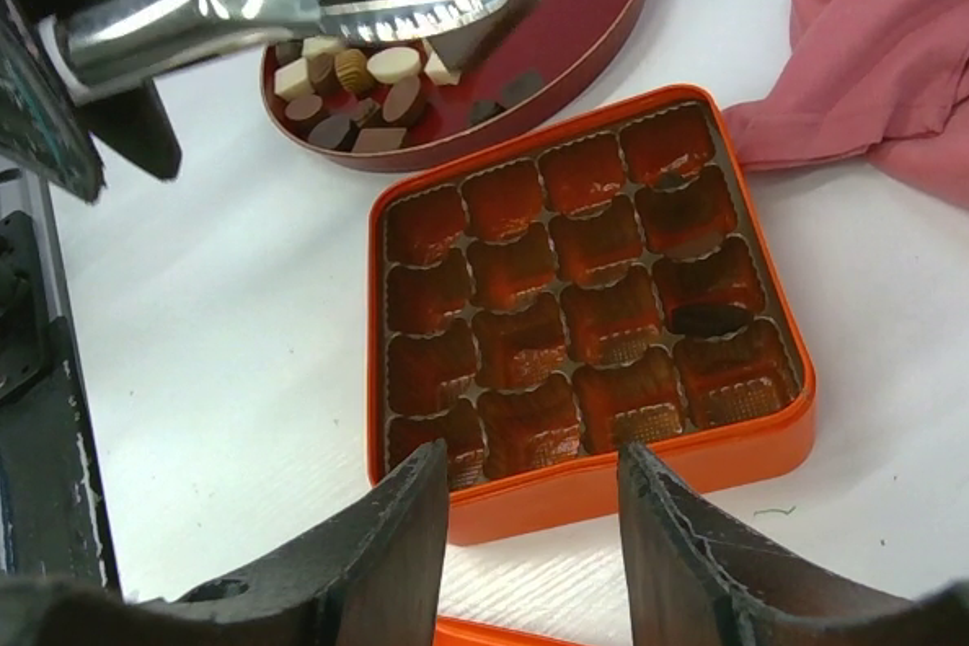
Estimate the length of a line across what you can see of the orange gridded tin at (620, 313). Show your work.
True size ≈ 18.0 cm
Opposite edges: (369, 395), (771, 265)
Size in pixels = sqrt((771 - 369)^2 + (395 - 265)^2) = 422 px
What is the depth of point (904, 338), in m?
0.308
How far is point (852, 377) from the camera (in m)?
0.307
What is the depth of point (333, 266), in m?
0.445
